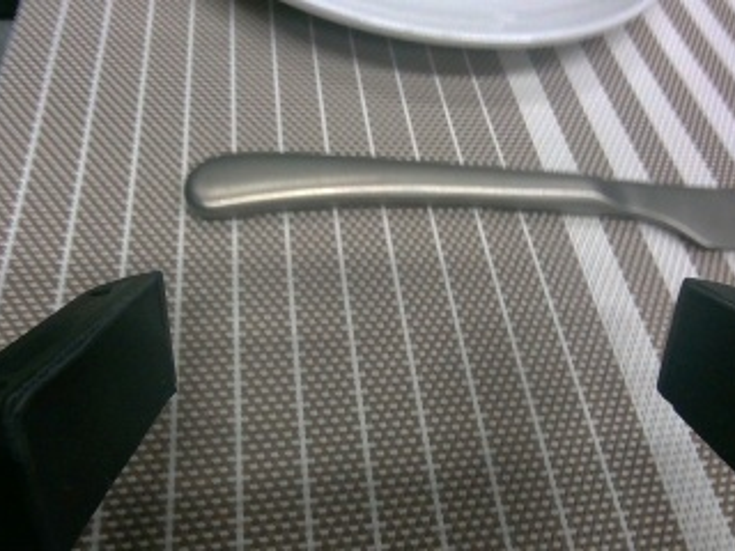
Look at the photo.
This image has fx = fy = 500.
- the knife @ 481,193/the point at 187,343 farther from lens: knife @ 481,193
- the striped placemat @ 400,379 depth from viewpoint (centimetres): 11.1
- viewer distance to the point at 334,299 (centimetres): 11.9
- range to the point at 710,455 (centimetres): 11.1
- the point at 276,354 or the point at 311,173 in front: point at 276,354
